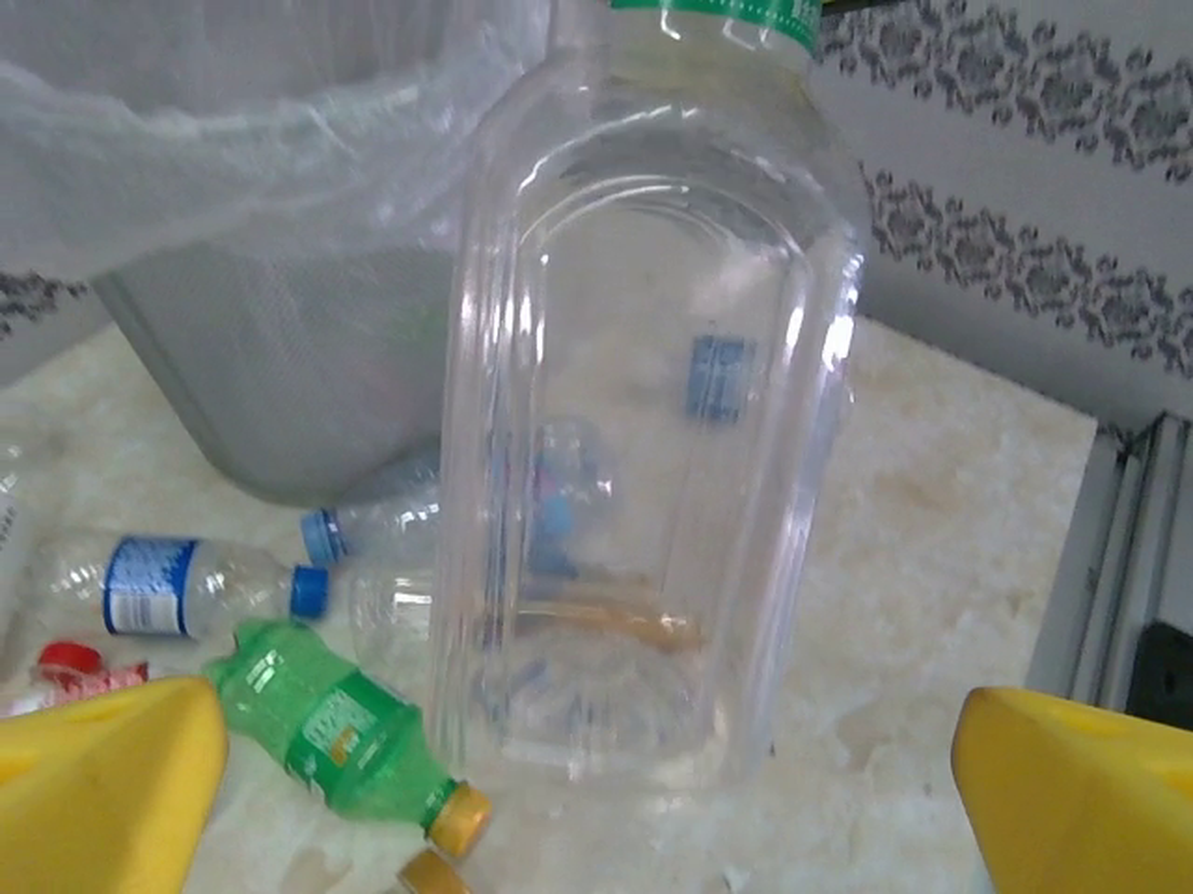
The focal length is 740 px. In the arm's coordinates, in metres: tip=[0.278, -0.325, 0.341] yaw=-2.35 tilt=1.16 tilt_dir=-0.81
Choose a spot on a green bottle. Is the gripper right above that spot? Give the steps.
Green bottle: pixel (342, 734)
Going straight down, the gripper lands: below the image
Error right in the image ≈ -0.096 m
Error up in the image ≈ 0.088 m
Image right, in the arm's axes = (cos(yaw), sin(yaw)) = (cos(-2.35), sin(-2.35)) = (-0.703, -0.711)
Image up, in the arm's axes = (-sin(yaw), cos(yaw)) = (0.711, -0.703)
Move = error right * image right + error up * image up = -0.096 * (-0.703, -0.711) + 0.088 * (0.711, -0.703) = (0.130, 0.006) m
New position = tip + move = (0.278, -0.325) + (0.130, 0.006) = (0.408, -0.319) m
Length of the move = sqrt(0.130^2 + 0.006^2) = 0.130 m
Lined up (within 0.02 m)? 0.130 >= 0.02, so no
